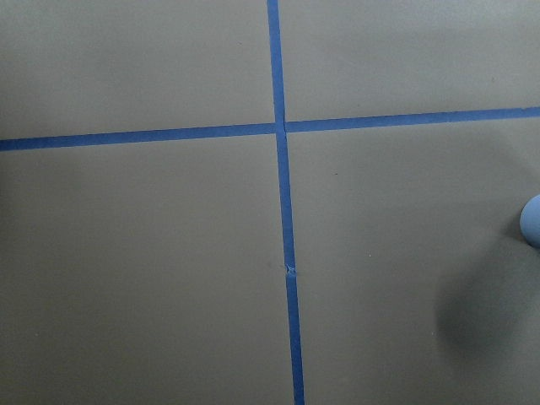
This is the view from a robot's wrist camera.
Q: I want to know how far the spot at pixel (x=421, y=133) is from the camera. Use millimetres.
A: Depth: 364 mm.
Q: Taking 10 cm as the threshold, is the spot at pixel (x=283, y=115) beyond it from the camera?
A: Yep.
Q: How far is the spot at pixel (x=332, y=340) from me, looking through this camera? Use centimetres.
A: The camera is 36.9 cm from the spot at pixel (x=332, y=340).
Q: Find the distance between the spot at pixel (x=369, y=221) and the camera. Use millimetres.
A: Around 365 mm.
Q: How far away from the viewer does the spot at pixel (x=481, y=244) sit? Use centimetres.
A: That's 37.2 cm.
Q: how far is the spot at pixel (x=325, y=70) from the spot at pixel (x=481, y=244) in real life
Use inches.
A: About 8.7 in.
